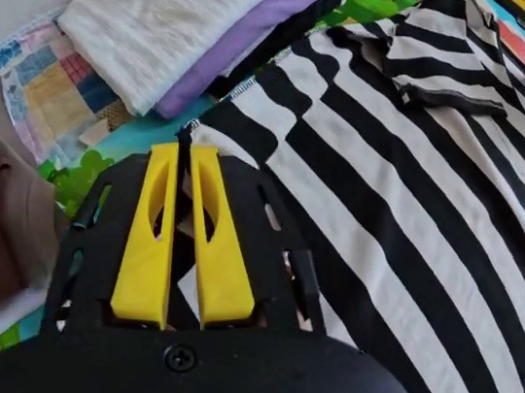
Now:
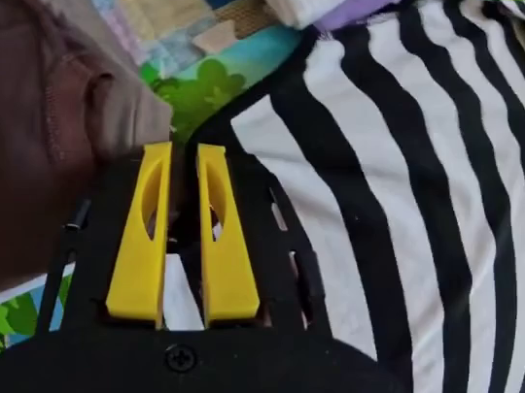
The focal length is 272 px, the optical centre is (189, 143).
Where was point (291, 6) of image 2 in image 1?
[129, 101]
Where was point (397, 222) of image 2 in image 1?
hidden
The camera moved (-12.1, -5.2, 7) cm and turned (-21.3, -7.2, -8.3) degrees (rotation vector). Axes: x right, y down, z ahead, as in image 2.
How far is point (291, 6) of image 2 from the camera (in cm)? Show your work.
In image 1: (129, 101)
Lens distortion: too large to triangulate
Estimated depth ≈ 23.8 cm
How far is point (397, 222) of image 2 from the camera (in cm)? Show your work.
In image 1: hidden, so can't triangulate
Estimated depth ≈ 23.5 cm
